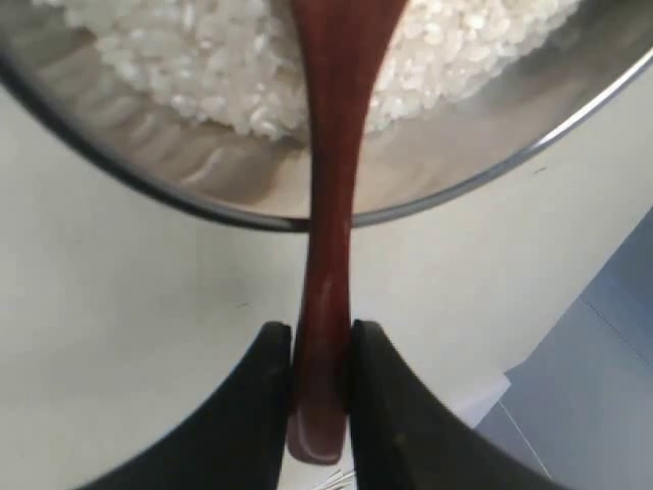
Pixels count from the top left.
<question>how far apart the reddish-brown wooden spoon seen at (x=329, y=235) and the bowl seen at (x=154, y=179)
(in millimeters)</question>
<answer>Approximately 36 millimeters.</answer>
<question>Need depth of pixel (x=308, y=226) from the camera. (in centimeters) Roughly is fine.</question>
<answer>10 centimeters from the camera.</answer>
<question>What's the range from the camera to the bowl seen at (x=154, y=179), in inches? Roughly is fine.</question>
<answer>The camera is 3 inches from the bowl seen at (x=154, y=179).</answer>
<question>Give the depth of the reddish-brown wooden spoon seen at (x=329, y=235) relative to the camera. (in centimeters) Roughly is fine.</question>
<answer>Close to 10 centimeters.</answer>
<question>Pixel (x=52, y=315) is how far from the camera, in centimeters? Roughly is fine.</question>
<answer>Maybe 18 centimeters.</answer>
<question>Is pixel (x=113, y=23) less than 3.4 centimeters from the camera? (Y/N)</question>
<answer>N.</answer>
